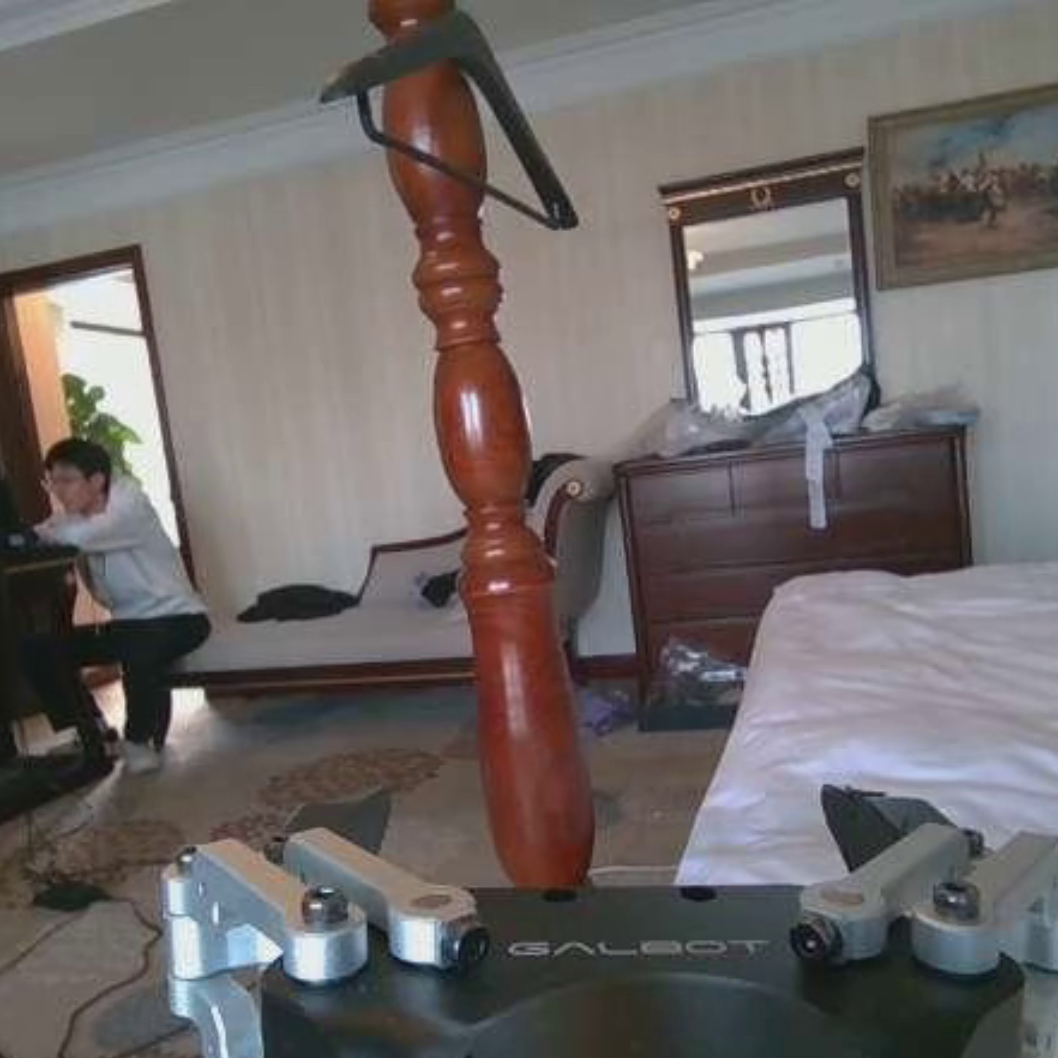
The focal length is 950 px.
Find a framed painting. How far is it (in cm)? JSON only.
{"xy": [994, 185], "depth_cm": 335.8}
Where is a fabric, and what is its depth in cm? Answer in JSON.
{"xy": [135, 574], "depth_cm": 347.0}
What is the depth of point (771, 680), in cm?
117.6
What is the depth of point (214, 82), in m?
3.625
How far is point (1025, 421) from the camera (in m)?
3.460
